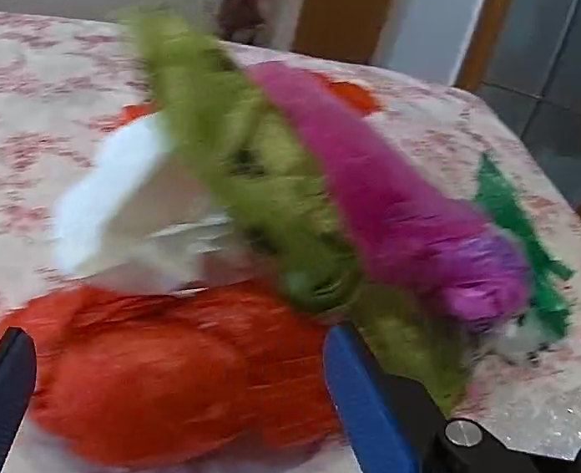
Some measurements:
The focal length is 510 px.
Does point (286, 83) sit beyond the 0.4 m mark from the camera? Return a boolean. False
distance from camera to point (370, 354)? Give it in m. Approx. 0.107 m.
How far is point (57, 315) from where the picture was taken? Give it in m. Approx. 0.154 m.
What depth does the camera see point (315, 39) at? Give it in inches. Approx. 35.9 in.
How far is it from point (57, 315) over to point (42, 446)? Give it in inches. Approx. 1.9 in.
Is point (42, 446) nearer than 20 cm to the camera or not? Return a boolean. True
